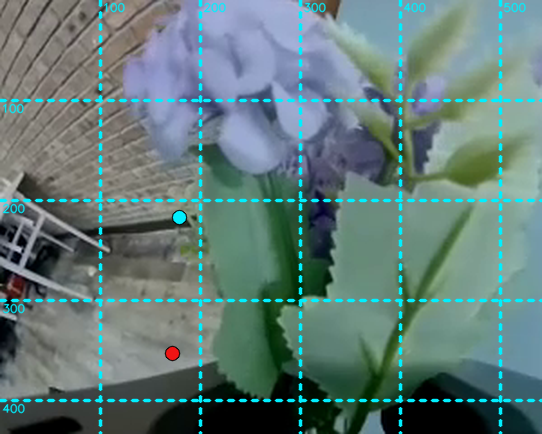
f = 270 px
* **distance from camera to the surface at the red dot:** 1.2 m
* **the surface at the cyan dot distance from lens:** 1.4 m
